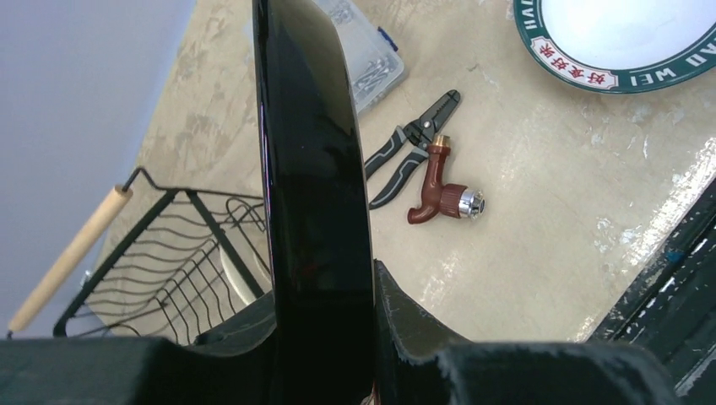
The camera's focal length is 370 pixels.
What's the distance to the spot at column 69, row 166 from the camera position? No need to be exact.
0.57 meters, roughly.
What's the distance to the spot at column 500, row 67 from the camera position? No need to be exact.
0.41 meters, roughly.
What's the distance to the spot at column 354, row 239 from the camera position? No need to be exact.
0.09 meters, roughly.
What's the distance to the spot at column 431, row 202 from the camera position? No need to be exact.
0.42 meters, roughly.
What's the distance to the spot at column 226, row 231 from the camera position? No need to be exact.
0.56 meters, roughly.
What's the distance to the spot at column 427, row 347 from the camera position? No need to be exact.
0.07 meters, roughly.
